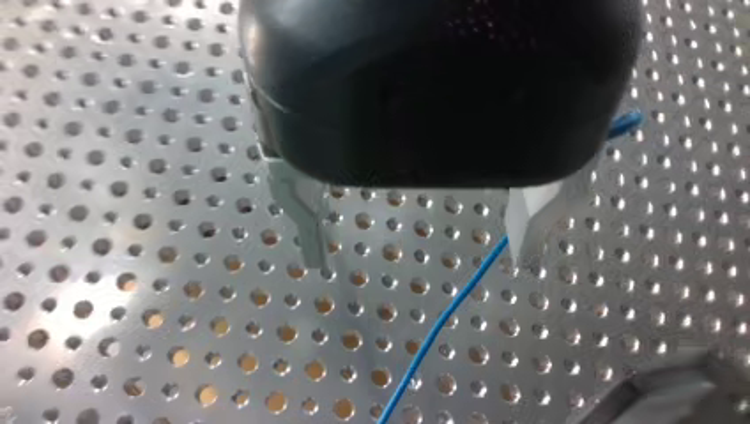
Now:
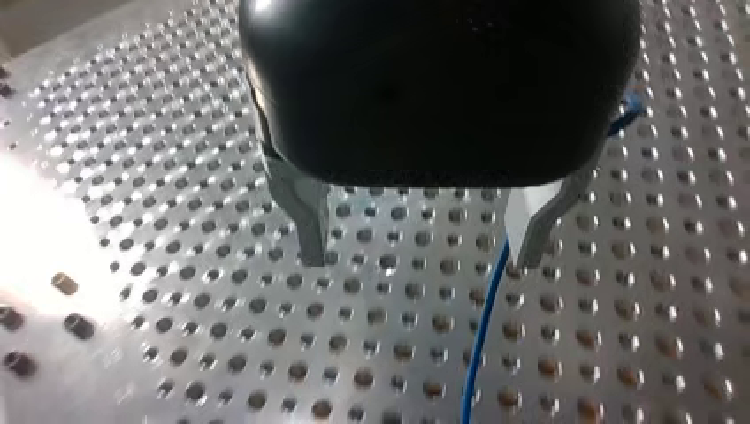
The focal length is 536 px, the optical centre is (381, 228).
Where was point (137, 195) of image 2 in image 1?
out of view
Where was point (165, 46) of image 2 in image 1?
out of view
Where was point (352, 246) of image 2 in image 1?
[76, 19]
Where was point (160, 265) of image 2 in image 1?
out of view
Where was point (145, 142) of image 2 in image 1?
out of view
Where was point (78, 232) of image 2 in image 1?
out of view
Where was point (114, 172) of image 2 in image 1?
out of view
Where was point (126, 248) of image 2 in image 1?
out of view
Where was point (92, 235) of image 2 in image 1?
out of view
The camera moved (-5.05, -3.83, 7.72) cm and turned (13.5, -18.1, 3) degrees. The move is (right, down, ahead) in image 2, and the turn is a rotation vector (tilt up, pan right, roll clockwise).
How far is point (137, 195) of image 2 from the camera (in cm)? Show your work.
In image 1: out of view, so can't triangulate
Depth ≈ 30.2 cm
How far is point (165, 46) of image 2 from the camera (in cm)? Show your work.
In image 1: out of view, so can't triangulate
Depth ≈ 38.8 cm
